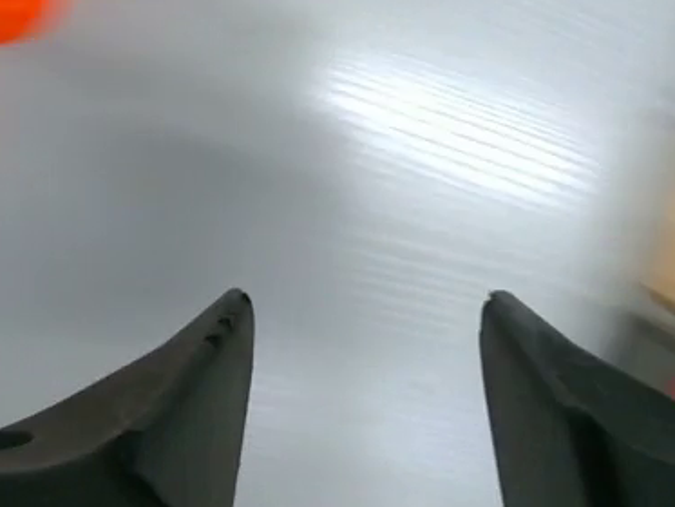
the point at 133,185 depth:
266 mm
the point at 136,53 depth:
255 mm
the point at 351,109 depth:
267 mm
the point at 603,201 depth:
286 mm
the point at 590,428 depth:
78 mm
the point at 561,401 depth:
87 mm
